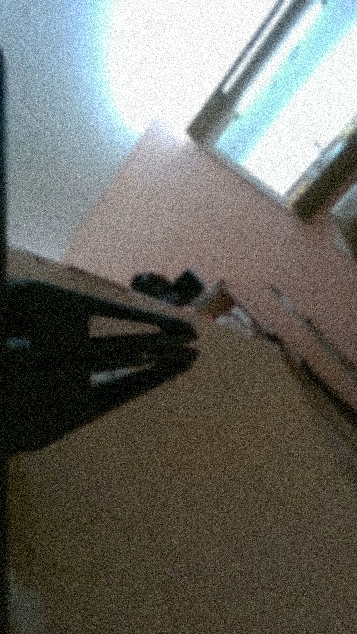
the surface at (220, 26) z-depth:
5.4 ft
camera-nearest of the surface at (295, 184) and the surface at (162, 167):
The surface at (295, 184)
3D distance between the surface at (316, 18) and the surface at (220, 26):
1.6 ft
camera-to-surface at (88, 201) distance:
6.7 ft
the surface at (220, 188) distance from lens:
5.1 ft
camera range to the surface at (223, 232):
5.0 ft
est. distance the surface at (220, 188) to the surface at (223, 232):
0.8 ft
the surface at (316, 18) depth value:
4.6 ft
